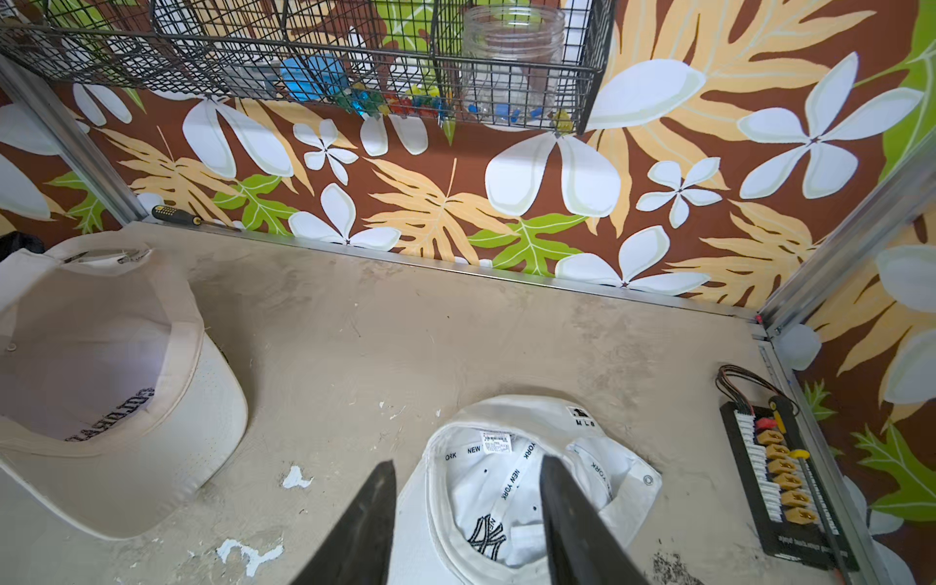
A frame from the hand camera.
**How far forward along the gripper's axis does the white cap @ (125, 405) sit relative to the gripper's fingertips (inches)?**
7.7 in

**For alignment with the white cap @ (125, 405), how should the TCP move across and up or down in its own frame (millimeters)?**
Left 363 mm / down 167 mm

